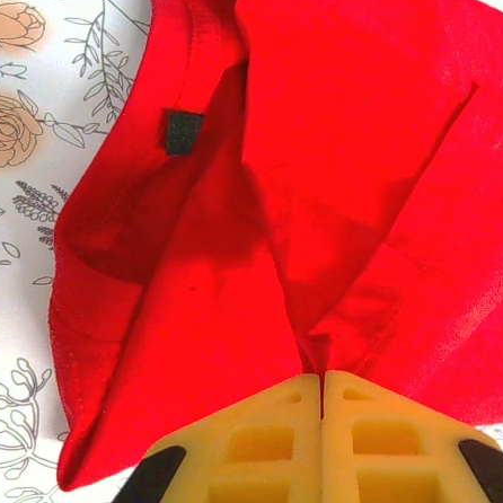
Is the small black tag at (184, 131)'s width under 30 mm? yes
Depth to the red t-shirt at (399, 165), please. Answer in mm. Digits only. 214
